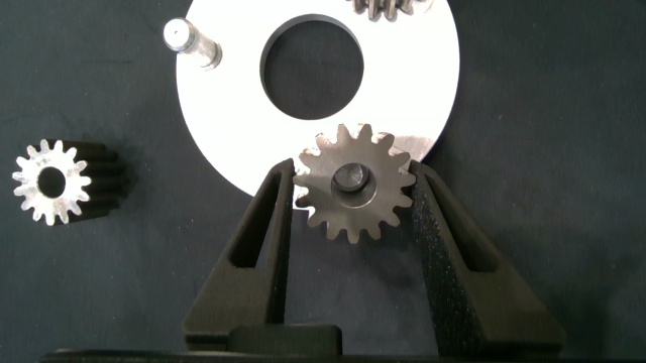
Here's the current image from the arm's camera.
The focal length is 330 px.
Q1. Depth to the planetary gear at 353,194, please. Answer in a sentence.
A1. The depth is 11.7 cm.

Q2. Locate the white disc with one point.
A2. 223,111

